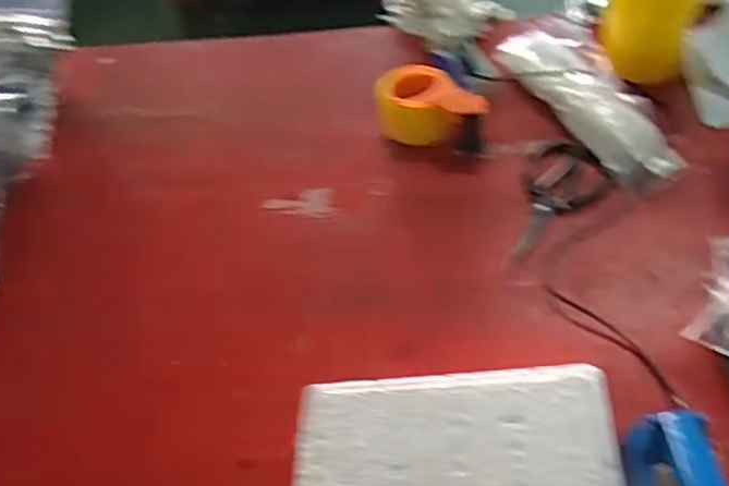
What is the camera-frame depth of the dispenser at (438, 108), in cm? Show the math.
Edges: (376, 108), (489, 108)
Physical span across the view ≈ 15.5 cm
Apparent span = 489 - 376 = 113 px
Focal length ≈ 680 px
Distance = focal length · physical span / apparent span = 680 · 15.5 / 113 = 93.3 cm
